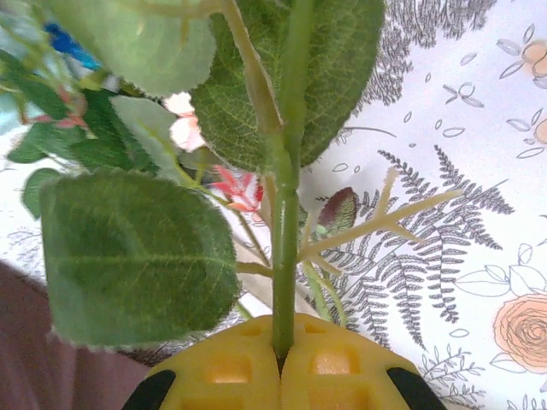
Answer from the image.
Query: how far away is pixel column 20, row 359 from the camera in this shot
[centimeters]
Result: Roughly 29.5 centimeters.
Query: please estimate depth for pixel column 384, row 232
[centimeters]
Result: Around 18.6 centimeters.
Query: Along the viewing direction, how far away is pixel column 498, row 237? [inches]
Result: Close to 6.6 inches.
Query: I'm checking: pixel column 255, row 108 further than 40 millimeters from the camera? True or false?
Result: True.
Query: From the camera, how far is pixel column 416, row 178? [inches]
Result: The depth is 7.0 inches.
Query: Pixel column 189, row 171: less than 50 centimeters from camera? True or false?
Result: True.
